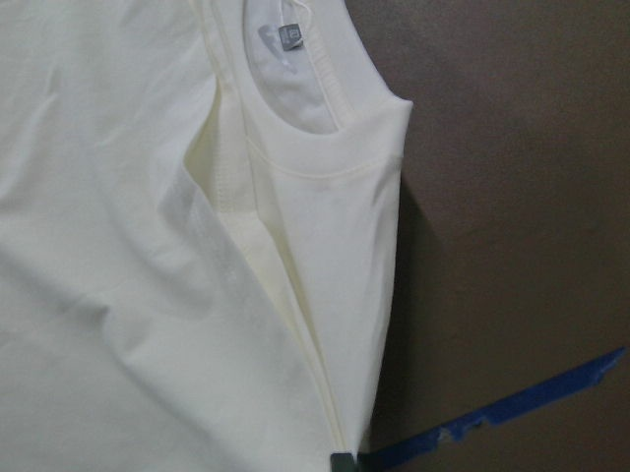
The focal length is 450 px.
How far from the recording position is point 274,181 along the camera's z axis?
0.249 metres

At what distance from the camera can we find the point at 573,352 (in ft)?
0.692

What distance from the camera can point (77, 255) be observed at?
0.280 meters

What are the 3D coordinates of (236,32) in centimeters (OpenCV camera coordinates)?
(-4.6, -11.7, 26.4)

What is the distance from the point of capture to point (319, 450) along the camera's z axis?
0.201 meters

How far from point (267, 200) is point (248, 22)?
0.105m

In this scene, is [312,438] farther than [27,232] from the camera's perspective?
No

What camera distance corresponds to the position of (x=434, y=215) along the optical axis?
0.231 meters

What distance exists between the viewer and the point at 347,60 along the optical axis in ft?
0.808

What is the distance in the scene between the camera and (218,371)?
0.240 meters

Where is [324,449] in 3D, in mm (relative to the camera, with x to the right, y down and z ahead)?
(4, 94, 198)

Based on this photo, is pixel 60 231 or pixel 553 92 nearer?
pixel 553 92

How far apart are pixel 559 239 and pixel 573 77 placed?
0.079m

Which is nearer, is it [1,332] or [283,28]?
[283,28]

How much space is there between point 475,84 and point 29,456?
0.334m

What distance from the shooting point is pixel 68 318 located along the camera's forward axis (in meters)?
0.276

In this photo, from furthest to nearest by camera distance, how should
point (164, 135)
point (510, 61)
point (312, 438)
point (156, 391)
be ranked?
1. point (164, 135)
2. point (156, 391)
3. point (510, 61)
4. point (312, 438)

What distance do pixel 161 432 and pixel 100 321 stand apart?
74 millimetres

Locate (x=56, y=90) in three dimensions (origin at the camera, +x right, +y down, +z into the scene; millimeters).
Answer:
(-168, -93, 294)

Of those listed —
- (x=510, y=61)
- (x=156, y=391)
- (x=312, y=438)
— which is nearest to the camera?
(x=312, y=438)

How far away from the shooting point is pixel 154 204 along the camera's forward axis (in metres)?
0.269

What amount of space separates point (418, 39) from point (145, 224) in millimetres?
185

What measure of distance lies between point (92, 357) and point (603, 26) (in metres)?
0.325
